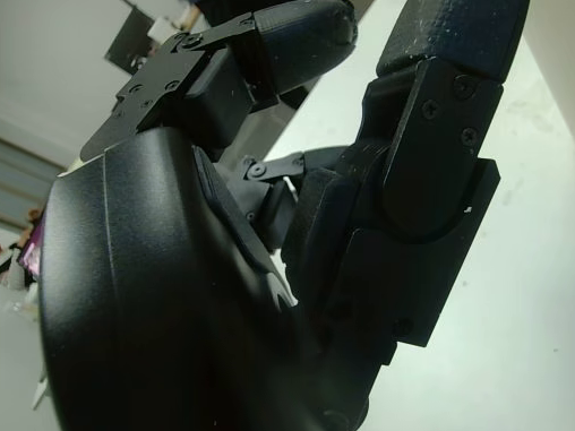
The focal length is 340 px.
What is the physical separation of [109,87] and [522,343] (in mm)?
3635

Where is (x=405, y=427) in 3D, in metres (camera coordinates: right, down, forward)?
(0.080, 0.143, 0.222)

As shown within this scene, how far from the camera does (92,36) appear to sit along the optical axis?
2889 millimetres

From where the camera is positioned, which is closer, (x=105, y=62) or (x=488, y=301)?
(x=488, y=301)

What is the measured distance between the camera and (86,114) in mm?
3244

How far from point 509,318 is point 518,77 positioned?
206 mm

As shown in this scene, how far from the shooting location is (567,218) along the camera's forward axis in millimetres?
205

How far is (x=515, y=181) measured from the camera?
0.242 metres

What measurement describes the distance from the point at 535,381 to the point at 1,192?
3696mm

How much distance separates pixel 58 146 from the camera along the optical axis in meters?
3.360

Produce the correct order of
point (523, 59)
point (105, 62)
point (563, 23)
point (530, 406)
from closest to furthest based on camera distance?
point (563, 23)
point (530, 406)
point (523, 59)
point (105, 62)

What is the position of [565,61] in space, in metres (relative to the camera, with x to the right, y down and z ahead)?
(0.125, -0.069, 0.145)

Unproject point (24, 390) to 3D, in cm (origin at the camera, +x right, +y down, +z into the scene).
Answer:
(-132.7, 88.5, 171.5)

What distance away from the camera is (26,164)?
3277 mm

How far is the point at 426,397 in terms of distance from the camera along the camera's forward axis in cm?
22.0

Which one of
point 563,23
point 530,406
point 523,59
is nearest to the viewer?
point 563,23

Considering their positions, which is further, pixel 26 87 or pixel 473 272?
pixel 26 87

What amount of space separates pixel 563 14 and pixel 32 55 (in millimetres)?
3826

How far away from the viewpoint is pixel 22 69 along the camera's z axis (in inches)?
116.85

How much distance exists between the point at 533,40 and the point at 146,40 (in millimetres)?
3402

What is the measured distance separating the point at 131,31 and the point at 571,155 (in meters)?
3.422

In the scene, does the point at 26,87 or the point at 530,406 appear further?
the point at 26,87

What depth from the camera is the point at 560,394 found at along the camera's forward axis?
0.170 metres
